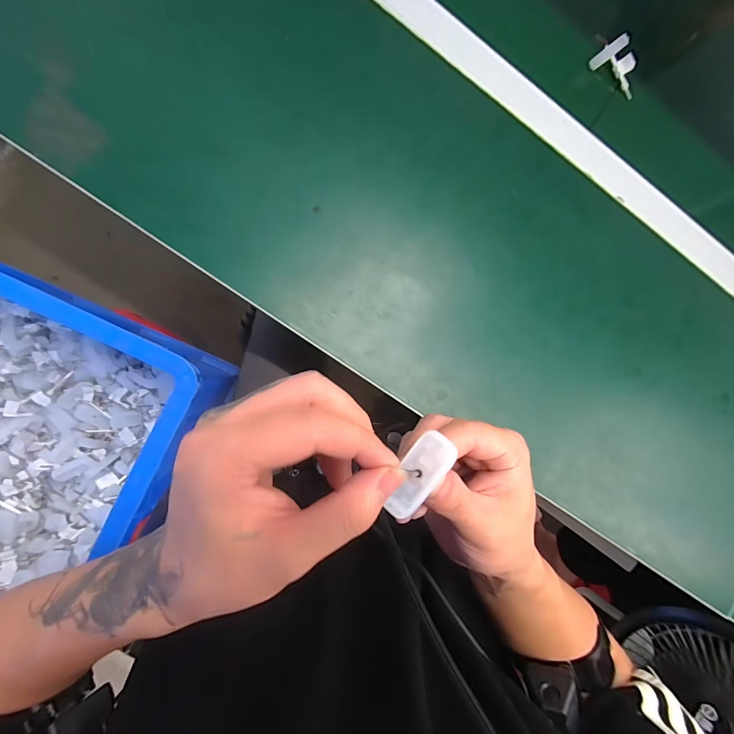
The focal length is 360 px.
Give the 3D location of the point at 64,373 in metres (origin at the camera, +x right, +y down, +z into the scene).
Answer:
(-0.389, 0.009, 0.458)

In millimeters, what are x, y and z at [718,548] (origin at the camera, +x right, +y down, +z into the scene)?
(375, 194, 379)

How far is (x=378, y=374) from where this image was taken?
0.32 metres

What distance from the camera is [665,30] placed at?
766 millimetres

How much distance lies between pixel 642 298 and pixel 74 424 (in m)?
0.68

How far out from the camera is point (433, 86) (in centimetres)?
34.0

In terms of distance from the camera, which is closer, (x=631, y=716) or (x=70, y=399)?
(x=631, y=716)

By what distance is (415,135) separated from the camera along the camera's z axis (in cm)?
33.8

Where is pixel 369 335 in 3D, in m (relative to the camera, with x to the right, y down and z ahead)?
(0.002, -0.028, 0.323)

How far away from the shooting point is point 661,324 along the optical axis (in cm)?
37.3

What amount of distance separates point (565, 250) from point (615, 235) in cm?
5.5

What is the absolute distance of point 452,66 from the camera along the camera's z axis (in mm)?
341

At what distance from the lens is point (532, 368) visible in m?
0.35

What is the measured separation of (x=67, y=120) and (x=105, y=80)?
0.154 feet

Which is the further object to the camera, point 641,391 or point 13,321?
point 13,321

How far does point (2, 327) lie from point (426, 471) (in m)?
0.55

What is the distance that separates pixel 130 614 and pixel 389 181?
0.35 metres

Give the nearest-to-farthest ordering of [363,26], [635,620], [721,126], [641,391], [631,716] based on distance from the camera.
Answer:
[631,716]
[363,26]
[641,391]
[635,620]
[721,126]

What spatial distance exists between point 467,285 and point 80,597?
34.8 centimetres

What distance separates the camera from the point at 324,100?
1.051ft

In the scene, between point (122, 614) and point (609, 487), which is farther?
point (609, 487)

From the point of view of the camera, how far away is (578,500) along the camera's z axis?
349mm

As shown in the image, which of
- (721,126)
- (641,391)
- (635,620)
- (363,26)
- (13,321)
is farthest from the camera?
(721,126)
